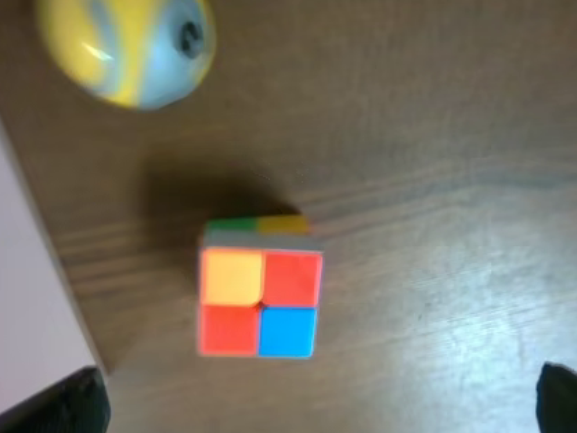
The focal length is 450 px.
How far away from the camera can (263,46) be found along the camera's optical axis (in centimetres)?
21.1

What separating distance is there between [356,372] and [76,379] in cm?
20.4

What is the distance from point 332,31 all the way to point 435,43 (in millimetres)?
50

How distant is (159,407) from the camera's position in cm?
26.1

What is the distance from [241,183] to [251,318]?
0.070 m

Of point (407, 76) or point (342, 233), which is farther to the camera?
point (342, 233)

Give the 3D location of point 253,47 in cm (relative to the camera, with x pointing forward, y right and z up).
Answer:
(21.1, -1.6, 7.8)

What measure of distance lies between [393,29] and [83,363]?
0.755 feet

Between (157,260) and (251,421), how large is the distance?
0.375ft

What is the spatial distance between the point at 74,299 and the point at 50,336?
2.9 centimetres

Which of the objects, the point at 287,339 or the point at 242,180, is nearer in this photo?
the point at 287,339

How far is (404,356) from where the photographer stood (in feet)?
0.859

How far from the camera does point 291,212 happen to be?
0.234m

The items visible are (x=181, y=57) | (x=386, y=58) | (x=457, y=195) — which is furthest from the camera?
(x=457, y=195)

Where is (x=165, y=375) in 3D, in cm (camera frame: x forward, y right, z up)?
(25.5, -6.9, -9.0)

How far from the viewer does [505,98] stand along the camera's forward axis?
8.84 inches

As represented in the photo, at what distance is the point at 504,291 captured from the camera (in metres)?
0.255

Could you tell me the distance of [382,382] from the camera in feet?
0.873

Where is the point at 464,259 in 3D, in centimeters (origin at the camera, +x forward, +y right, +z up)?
(24.7, 9.9, -2.4)

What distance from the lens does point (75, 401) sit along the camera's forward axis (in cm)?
8.4

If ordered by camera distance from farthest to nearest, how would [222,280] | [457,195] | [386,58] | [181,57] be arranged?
1. [457,195]
2. [386,58]
3. [222,280]
4. [181,57]

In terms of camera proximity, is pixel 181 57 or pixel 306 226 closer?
pixel 181 57

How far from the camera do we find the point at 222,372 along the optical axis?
0.257m
